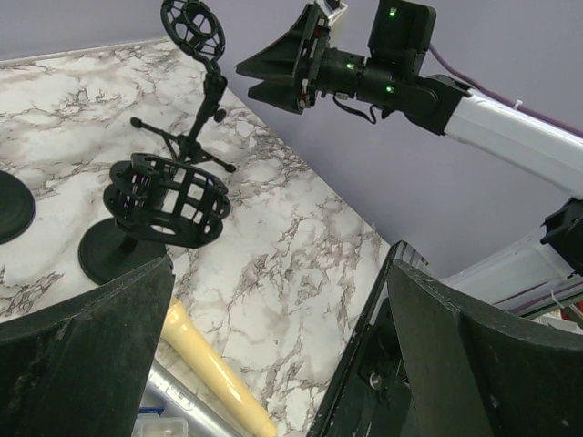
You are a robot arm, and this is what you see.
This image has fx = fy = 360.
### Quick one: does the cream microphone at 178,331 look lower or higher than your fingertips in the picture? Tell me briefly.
The cream microphone at 178,331 is lower in the picture.

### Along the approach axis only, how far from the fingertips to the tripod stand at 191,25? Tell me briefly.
422 millimetres more.

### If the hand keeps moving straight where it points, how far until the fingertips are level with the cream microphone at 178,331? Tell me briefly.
Something like 93 millimetres.

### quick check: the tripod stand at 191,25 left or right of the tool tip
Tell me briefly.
Left, I think.

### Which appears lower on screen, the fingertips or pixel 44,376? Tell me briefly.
Pixel 44,376 is lower in the photo.

